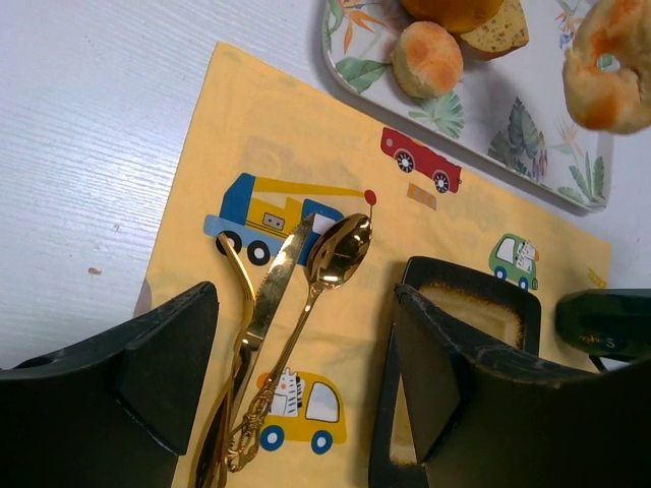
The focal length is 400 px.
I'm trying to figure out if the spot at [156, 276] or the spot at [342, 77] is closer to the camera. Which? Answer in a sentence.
Of the spot at [156, 276] and the spot at [342, 77], the one in front from the camera's view is the spot at [156, 276].

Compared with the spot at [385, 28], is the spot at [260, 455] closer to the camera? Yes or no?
yes

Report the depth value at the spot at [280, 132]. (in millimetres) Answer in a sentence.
Measured from the camera, the spot at [280, 132] is 305 mm away.

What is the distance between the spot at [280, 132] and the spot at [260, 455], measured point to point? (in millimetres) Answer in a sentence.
The estimated distance from the spot at [260, 455] to the spot at [280, 132] is 239 mm.

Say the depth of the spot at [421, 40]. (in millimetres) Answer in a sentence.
Seen from the camera, the spot at [421, 40] lies at a depth of 334 mm.

